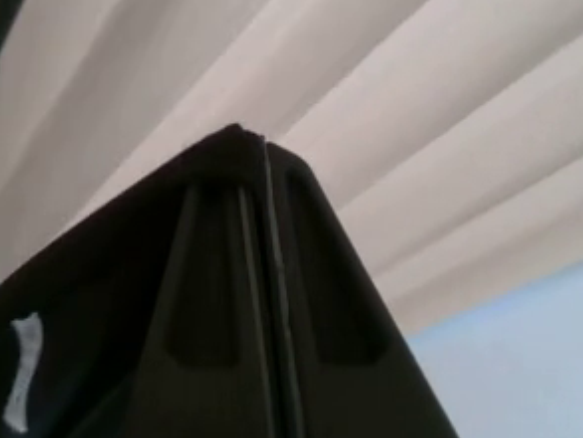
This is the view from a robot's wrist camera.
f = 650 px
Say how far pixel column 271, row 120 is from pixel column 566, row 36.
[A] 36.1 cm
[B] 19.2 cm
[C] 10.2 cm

A

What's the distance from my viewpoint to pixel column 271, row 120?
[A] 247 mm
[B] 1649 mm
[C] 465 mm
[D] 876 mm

D

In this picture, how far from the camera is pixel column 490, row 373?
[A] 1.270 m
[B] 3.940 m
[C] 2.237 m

A

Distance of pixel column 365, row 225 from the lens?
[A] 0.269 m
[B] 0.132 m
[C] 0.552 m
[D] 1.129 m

D

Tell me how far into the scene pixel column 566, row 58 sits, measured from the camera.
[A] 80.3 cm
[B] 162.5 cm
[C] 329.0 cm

A

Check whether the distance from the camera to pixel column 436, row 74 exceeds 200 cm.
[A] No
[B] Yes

A

